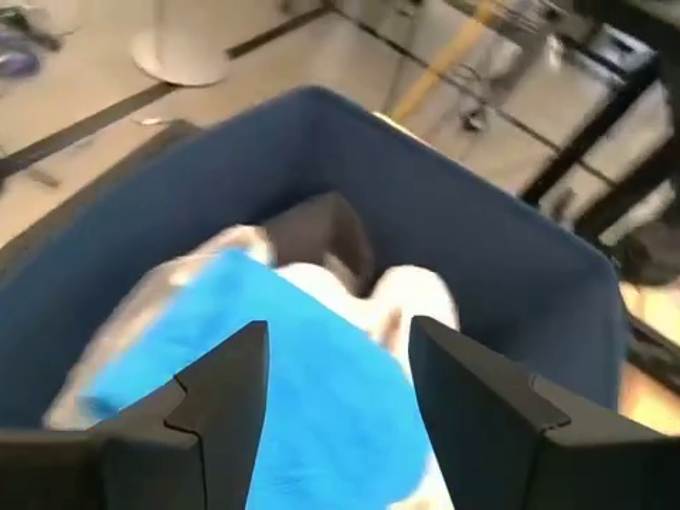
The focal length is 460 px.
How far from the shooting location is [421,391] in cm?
10.6

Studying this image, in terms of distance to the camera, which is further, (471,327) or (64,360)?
(471,327)

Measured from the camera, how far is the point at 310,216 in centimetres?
37.0

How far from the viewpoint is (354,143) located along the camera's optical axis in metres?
0.369

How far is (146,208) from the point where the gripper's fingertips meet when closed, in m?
0.187

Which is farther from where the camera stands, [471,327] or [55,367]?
[471,327]

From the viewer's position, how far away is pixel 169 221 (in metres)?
0.278

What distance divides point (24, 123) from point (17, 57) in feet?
1.141

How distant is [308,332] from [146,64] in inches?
72.34

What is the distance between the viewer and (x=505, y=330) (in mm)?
393

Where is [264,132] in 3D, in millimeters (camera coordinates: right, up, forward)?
(-54, 86, 320)

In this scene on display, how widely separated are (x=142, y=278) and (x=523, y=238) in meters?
0.269

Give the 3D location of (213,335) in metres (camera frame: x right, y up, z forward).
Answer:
(-0.065, -0.041, 0.231)

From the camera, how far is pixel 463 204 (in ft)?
1.176

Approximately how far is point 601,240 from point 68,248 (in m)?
0.619

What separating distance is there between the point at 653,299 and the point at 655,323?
0.064 m

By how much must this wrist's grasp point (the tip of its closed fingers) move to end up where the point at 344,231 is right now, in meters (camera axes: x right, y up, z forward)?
(0.002, 0.038, 0.257)

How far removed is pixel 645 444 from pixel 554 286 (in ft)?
1.094

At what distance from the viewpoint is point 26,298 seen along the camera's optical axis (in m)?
0.194

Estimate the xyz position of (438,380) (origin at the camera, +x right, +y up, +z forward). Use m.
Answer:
(0.020, -0.025, 0.095)

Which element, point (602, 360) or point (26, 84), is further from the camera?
point (26, 84)

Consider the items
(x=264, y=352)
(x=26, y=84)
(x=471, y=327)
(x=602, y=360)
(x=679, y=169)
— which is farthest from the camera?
(x=26, y=84)

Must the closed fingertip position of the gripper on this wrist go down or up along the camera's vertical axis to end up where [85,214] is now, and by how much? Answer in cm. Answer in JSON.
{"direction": "up", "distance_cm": 3.9}

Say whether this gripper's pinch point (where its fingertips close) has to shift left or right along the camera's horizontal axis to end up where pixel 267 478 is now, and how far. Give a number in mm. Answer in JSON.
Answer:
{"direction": "left", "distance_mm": 34}

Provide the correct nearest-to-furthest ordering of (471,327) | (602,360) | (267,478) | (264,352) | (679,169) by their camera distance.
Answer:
(264,352) → (267,478) → (602,360) → (471,327) → (679,169)

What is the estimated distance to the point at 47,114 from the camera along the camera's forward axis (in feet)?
4.704

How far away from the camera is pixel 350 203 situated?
0.395 meters
